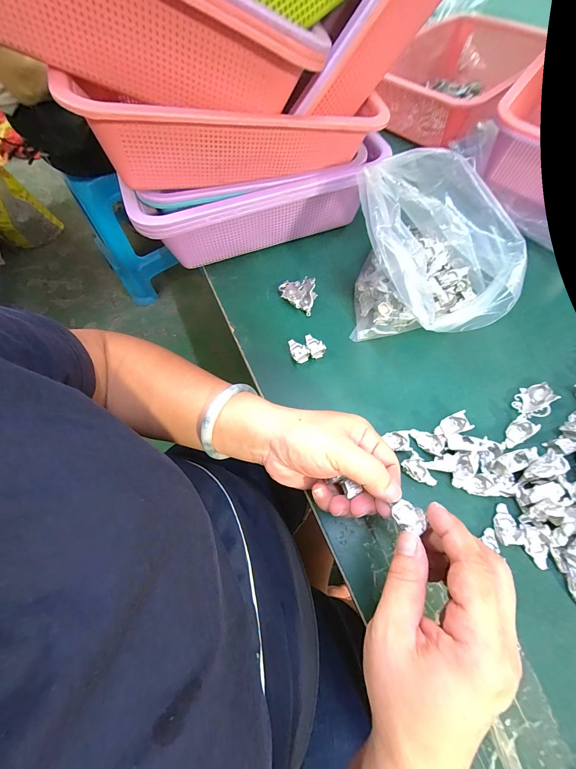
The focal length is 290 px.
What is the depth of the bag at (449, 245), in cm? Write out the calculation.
Edge pixels: (438, 148), (438, 333)
True size ≈ 18.1 cm
Size in the image = 333 − 148 = 185 px
Depth = focal length × true size / size in the image = 290 × 18.1 / 185 = 28.4 cm
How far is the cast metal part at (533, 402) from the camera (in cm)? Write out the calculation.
Edge pixels: (513, 397), (560, 397)
True size ≈ 4.6 cm
Size in the image = 560 − 513 = 47 px
Depth = focal length × true size / size in the image = 290 × 4.6 / 47 = 28.4 cm
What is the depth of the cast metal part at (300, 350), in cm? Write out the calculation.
Edge pixels: (298, 342), (298, 364)
True size ≈ 2.3 cm
Size in the image = 364 − 342 = 22 px
Depth = focal length × true size / size in the image = 290 × 2.3 / 22 = 30.3 cm
